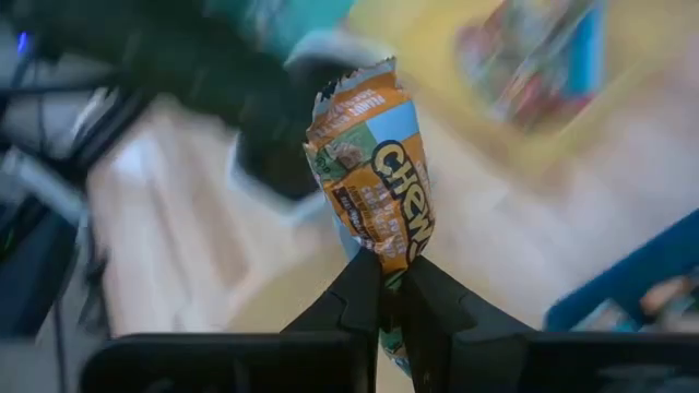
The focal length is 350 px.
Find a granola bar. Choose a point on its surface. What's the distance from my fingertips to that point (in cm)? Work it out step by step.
Where the fingertips would meet: pixel (384, 259), depth ≈ 10.9 cm
Granola bar: pixel (371, 176), depth ≈ 8.3 cm
Ahead = object depth - fingertip depth = 8.3 - 10.9 = -2.6 cm
Right of the fingertips ≈ -0.6 cm
Down from the fingertips ≈ -2.4 cm
Straight-line distance = √(ahead² + right² + down²) = √((-2.6)² + (-0.6)² + (-2.4)²) = 3.6 cm
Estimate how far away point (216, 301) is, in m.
0.41
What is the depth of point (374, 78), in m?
0.09
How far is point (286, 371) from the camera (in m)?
0.04
